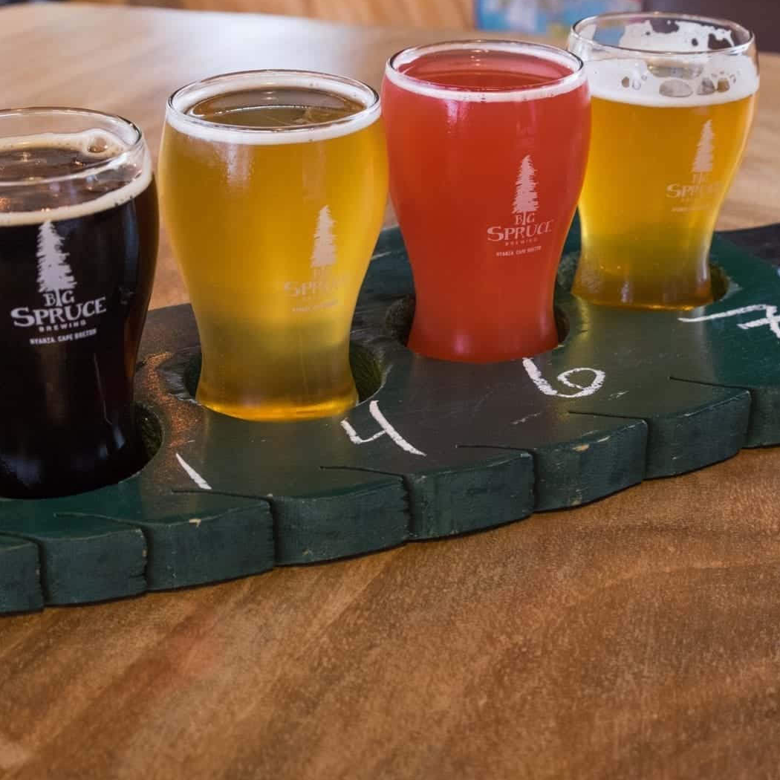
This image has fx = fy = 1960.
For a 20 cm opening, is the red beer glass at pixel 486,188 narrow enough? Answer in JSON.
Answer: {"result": true}
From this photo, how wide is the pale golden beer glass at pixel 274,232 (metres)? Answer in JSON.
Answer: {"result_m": 0.064}
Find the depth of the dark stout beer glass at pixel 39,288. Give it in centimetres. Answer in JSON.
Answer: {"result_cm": 54.8}
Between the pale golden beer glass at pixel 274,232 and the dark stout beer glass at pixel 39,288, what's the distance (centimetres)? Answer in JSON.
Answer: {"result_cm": 7.7}
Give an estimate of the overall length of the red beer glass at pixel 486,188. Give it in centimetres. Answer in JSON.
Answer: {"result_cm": 10.3}
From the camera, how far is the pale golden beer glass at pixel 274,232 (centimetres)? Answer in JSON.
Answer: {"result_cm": 58.9}
